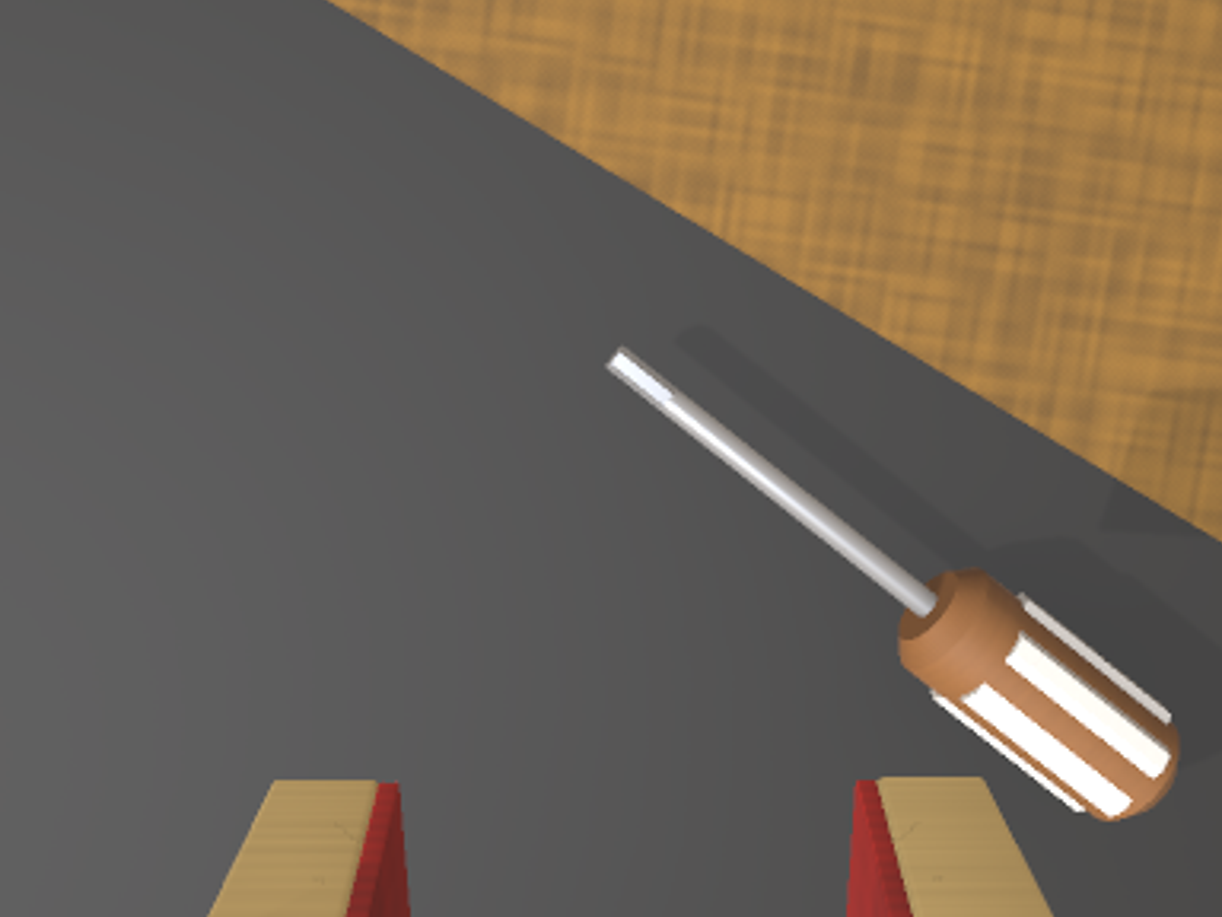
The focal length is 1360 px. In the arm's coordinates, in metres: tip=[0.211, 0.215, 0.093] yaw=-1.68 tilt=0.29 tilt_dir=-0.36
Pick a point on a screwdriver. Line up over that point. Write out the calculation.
Screwdriver: pixel (981, 647)
Spot straight below the gripper: (581, 593)
Gap right in the image: about 0.056 m
Gap up in the image: about -0.004 m
Image right, in the arm's axes = (cos(yaw), sin(yaw)) = (cos(-1.68), sin(-1.68)) = (-0.109, -0.994)
Image up, in the arm's axes = (-sin(yaw), cos(yaw)) = (0.994, -0.109)
Move = gap right * image right + gap up * image up = 0.056 * (-0.109, -0.994) + (-0.004) * (0.994, -0.109) = (-0.010, -0.055) m
New position = tip + move = (0.211, 0.215) + (-0.010, -0.055) = (0.201, 0.160) m
Length of the move = sqrt((-0.010)^2 + (-0.055)^2) = 0.056 m
Already lined up (within 0.02 m)? 0.056 >= 0.02, so no
